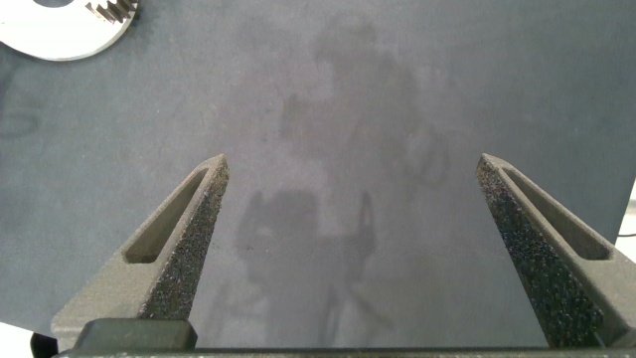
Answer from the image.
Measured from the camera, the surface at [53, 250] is 28.4 cm away.
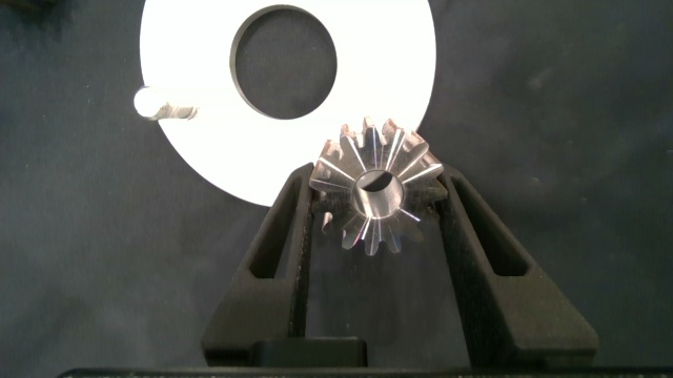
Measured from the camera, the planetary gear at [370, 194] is 11.0 cm away.
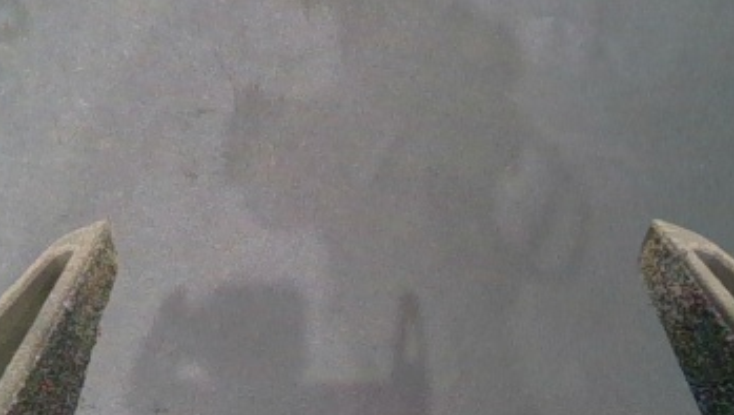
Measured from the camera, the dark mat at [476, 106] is 32.2 cm away.
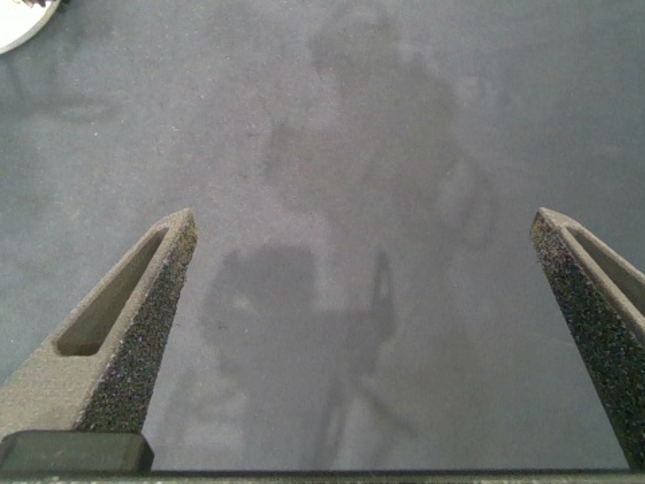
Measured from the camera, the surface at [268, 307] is 29.6 cm away.
